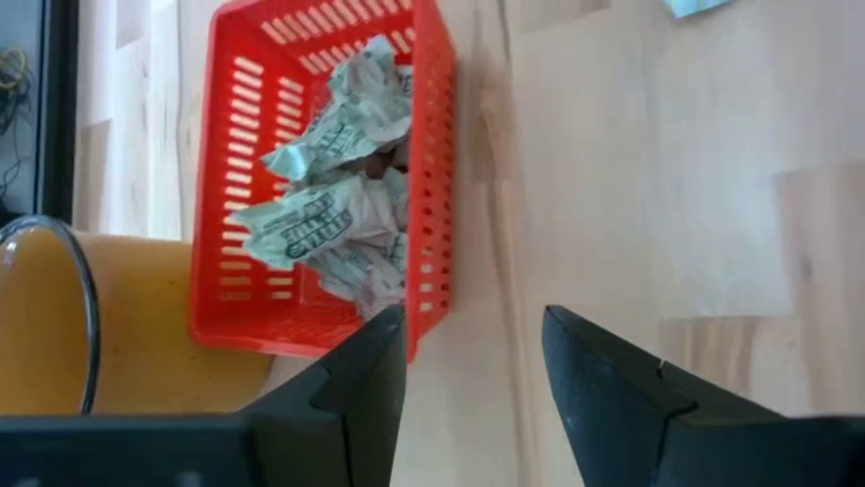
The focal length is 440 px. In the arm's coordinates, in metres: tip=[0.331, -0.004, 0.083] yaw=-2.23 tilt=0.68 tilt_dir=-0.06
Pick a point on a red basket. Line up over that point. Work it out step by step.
Red basket: pixel (262, 310)
Spot straight below the gripper: (542, 327)
Gap right in the image ≈ -0.127 m
Gap up in the image ≈ 0.009 m
Image right, in the arm's axes = (cos(yaw), sin(yaw)) = (cos(-2.23), sin(-2.23)) = (-0.612, -0.790)
Image up, in the arm's axes = (-sin(yaw), cos(yaw)) = (0.790, -0.612)
Move = gap right * image right + gap up * image up = -0.127 * (-0.612, -0.790) + 0.009 * (0.790, -0.612) = (0.085, 0.095) m
Goal = tip + move = (0.331, -0.004) + (0.085, 0.095) = (0.416, 0.091) m
Distance to move = sqrt(0.085^2 + 0.095^2) = 0.127 m
Lined up before moving (within 0.02 m)? 0.127 >= 0.02, so no
